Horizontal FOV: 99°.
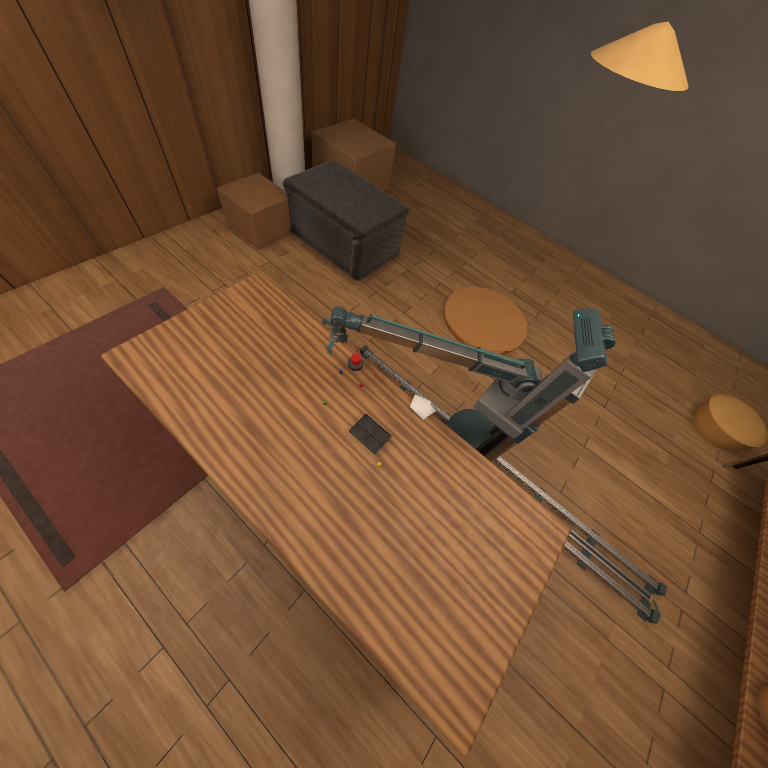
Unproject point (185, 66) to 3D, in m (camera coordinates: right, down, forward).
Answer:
(-1.608, -2.573, 2.638)

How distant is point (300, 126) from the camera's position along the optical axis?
10.477 ft

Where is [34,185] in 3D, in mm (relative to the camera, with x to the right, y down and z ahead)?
(-2590, -1471, 2412)

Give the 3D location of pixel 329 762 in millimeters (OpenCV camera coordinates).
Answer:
(-269, 1870, 1608)

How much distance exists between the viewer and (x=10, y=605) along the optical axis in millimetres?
1722

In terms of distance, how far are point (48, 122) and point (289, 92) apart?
180.2 centimetres

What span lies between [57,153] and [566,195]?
16.019 feet

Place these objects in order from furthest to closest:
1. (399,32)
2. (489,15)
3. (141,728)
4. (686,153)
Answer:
1. (399,32)
2. (489,15)
3. (686,153)
4. (141,728)

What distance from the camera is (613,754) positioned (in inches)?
70.25

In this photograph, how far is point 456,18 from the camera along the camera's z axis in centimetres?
359.2

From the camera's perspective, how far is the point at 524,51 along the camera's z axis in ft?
11.15

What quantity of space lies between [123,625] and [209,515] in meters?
0.63

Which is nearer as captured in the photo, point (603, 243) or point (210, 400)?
point (210, 400)

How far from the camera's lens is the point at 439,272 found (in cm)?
362.8

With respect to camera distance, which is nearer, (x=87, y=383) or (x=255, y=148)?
(x=87, y=383)

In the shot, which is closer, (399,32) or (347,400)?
(347,400)

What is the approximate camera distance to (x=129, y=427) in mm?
2261

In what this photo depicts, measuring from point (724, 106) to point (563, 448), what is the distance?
10.659 feet

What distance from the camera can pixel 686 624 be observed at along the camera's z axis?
7.132ft

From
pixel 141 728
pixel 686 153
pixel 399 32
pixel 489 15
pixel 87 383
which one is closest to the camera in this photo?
pixel 141 728

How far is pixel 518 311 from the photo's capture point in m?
3.41

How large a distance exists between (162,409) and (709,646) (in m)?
3.62

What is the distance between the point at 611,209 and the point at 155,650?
548.4cm
